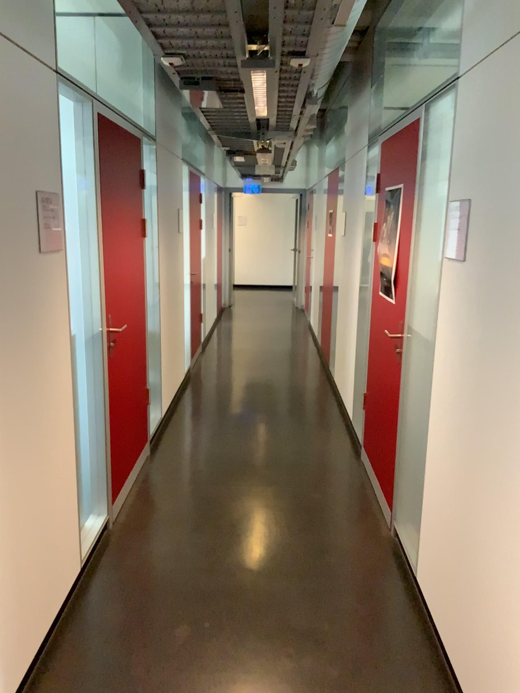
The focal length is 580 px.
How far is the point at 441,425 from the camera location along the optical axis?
2.24 metres

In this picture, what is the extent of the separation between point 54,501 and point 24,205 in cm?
109

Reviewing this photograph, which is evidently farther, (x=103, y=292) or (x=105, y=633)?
(x=103, y=292)

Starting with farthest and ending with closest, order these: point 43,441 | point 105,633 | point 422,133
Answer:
point 422,133 > point 105,633 > point 43,441

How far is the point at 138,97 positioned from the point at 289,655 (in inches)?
130

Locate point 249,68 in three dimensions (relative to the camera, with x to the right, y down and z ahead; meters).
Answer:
(-0.04, -1.24, 2.64)

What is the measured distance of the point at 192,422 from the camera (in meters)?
4.64

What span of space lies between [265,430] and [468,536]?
2.66 meters

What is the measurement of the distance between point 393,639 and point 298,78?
2.61 meters

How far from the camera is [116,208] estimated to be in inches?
121

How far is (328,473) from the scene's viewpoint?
3777mm

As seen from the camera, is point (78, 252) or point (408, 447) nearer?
point (78, 252)

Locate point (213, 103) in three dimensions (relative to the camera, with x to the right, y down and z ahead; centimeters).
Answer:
(-28, -146, 359)

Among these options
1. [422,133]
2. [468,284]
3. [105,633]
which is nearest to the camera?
[468,284]

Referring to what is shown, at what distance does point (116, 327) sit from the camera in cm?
308

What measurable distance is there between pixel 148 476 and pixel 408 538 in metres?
1.69

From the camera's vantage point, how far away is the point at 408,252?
292 cm

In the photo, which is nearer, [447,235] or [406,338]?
[447,235]

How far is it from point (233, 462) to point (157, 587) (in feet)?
4.53

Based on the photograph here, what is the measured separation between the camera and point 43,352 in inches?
81.6

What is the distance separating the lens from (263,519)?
10.4 ft

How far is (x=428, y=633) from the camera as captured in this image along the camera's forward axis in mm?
2287

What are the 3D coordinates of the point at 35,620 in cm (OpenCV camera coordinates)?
(-81, 102, 210)
